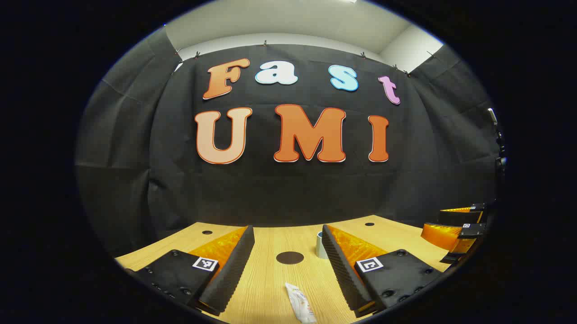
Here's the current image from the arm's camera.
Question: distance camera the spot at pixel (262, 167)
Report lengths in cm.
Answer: 65.9 centimetres.

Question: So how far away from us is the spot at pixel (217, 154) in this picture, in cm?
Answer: 62.5 centimetres.

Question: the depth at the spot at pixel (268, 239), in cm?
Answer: 52.1 centimetres.

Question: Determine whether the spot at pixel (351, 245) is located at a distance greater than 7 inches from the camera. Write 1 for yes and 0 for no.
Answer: 0

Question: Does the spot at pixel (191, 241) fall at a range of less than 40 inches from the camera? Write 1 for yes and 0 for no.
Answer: 1

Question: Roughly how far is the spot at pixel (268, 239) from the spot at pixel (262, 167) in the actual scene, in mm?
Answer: 367 millimetres.

